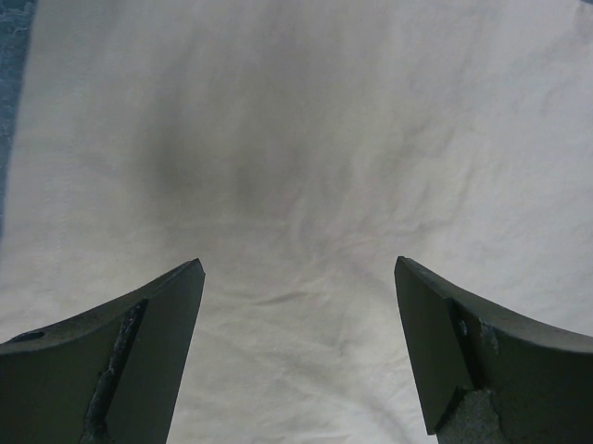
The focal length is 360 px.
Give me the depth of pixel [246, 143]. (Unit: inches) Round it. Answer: about 7 in
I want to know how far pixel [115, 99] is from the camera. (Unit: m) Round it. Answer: about 0.15 m
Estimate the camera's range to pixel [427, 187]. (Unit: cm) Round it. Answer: about 21 cm
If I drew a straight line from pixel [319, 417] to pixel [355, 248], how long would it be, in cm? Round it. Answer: about 11 cm
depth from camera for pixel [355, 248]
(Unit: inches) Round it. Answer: about 8 in
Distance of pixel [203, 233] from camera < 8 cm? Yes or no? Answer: no
